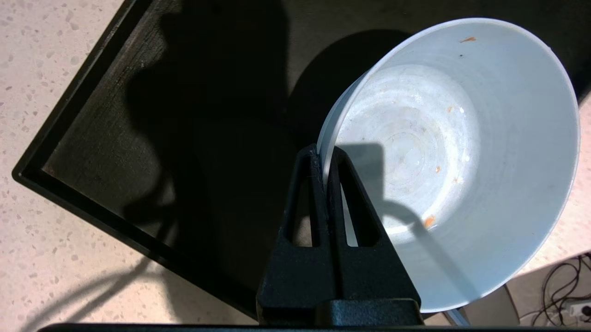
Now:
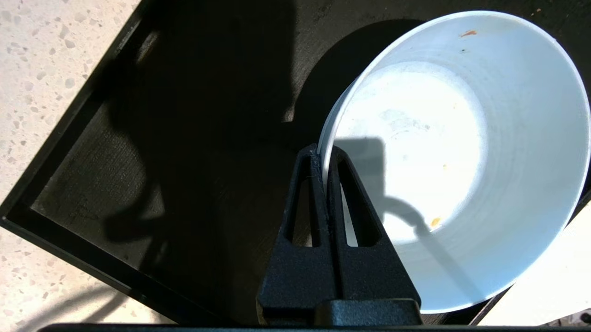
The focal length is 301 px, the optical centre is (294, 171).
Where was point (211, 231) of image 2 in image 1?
[199, 191]
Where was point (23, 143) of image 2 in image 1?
[35, 113]
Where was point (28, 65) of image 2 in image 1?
[39, 45]
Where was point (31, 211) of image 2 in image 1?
[42, 172]
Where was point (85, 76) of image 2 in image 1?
[87, 54]
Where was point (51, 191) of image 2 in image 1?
[59, 154]
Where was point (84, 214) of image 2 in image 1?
[87, 175]
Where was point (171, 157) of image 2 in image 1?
[163, 124]
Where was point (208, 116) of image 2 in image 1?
[195, 87]
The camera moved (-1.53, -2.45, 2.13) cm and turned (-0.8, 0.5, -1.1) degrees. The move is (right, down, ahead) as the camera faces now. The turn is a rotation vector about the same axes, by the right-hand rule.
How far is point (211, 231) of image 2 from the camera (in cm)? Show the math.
Same point in image 1: (199, 191)
Lens distortion: small
With the camera's turn undone = (199, 191) rotated by (0.8, -0.5, 1.1) degrees = (196, 185)
Parallax in y = 185 - 231 = -46 px
Pixels from centre = 185 - 171 = 14 px
Depth = (focal length * move down - pixels from centre * move ahead) / parallax = (301 * (-2.45) - 14 * 2.13) / (-46) = (-737.45 - 29.82) / (-46) = -767.27 / (-46) = 16.7 cm
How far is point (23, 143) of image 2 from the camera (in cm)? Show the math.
Same point in image 1: (35, 113)
Lens distortion: small
With the camera's turn undone = (35, 113) rotated by (0.8, -0.5, 1.1) degrees = (31, 103)
Parallax in y = 103 - 143 = -40 px
Pixels from centre = 103 - 171 = -68 px
Depth = (focal length * move down - pixels from centre * move ahead) / parallax = (301 * (-2.45) - (-68) * 2.13) / (-40) = (-737.45 - (-144.84)) / (-40) = -592.61 / (-40) = 14.8 cm
